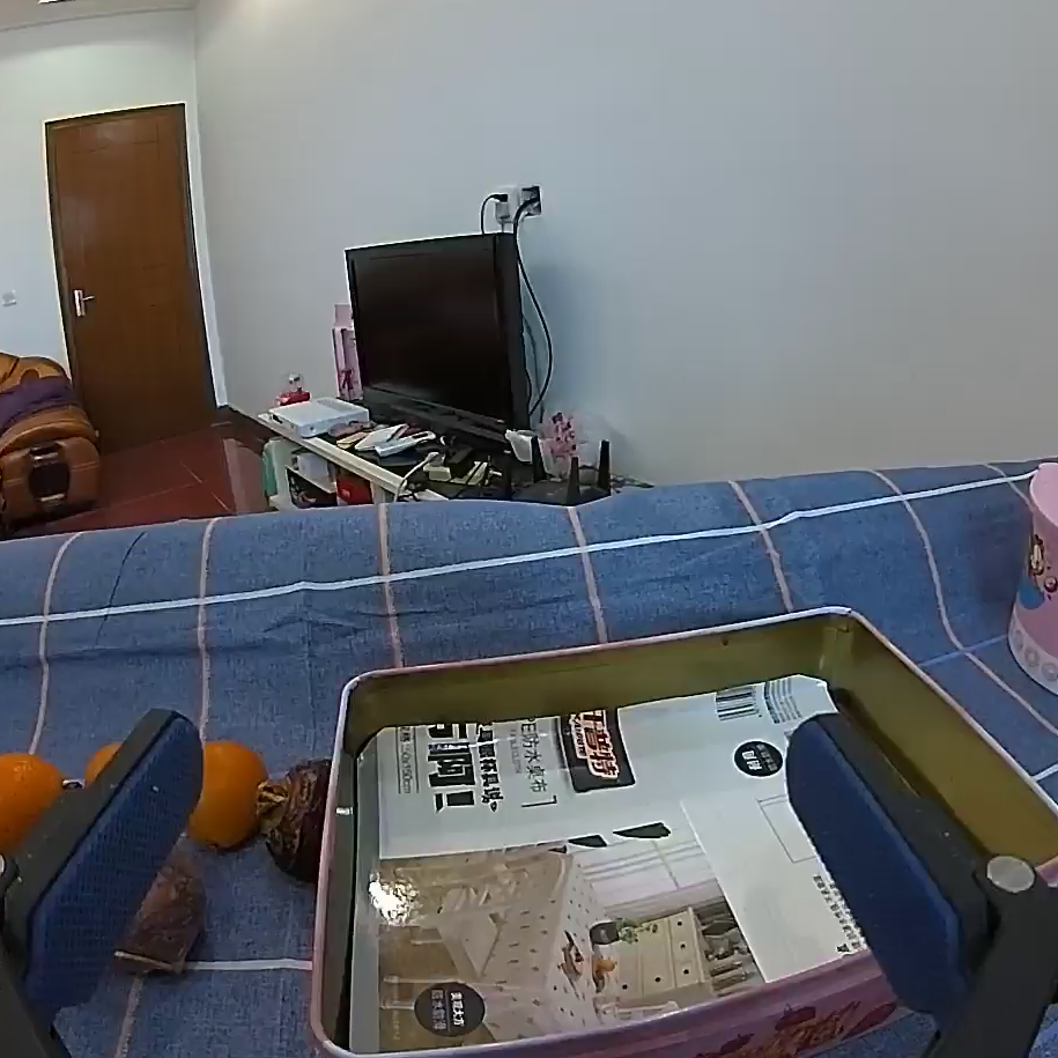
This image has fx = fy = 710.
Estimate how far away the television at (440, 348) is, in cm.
178.8
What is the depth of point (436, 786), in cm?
24.4
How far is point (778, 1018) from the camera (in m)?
0.118
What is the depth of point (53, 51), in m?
2.943
